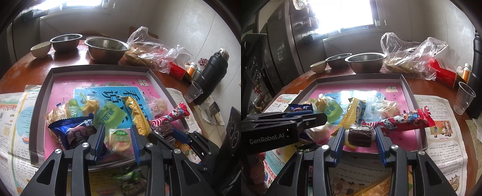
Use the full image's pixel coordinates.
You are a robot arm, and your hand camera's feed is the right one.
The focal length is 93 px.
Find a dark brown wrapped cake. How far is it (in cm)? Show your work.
Location: (360, 135)
Edges: (347, 134), (374, 136)
Size in the image = sqrt((374 - 347)^2 + (136 - 134)^2) = 27 px
True size: about 3.2 cm
Distance from the camera = focal length * true size / size in the image = 93 * 3.2 / 27 = 11.0 cm
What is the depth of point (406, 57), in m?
0.242
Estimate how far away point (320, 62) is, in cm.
53.8
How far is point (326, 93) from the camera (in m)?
0.274
